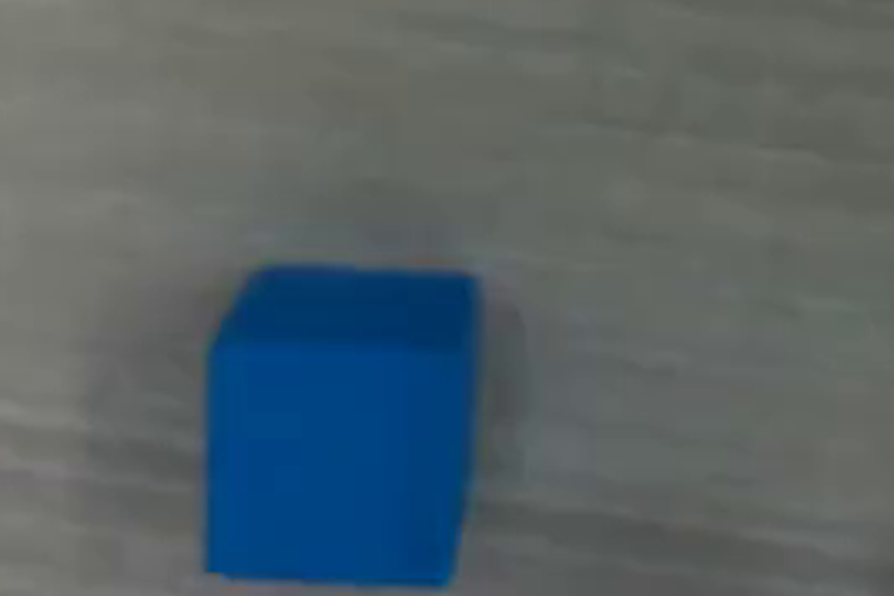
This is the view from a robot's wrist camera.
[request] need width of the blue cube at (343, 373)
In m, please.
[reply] approximately 0.026 meters
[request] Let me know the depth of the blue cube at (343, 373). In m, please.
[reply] approximately 0.202 meters
